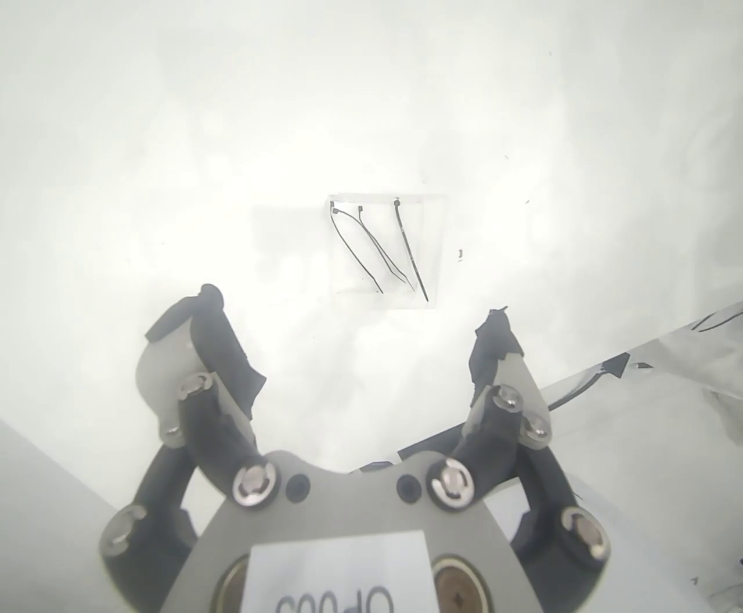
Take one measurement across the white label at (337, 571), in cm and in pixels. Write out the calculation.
True size ≈ 3.3 cm
Edges: (248, 571), (430, 571)
Size in the image = 430 − 248 = 182 px
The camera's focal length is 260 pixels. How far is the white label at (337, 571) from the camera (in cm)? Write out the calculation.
Depth = focal length × true size ÷ size in the image = 260 × 3.3 ÷ 182 = 4.7 cm
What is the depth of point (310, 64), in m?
0.20
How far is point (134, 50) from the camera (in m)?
0.18
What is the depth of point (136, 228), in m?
0.22
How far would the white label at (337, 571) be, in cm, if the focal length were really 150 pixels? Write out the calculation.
Depth = focal length × true size ÷ size in the image = 150 × 3.3 ÷ 182 = 2.7 cm
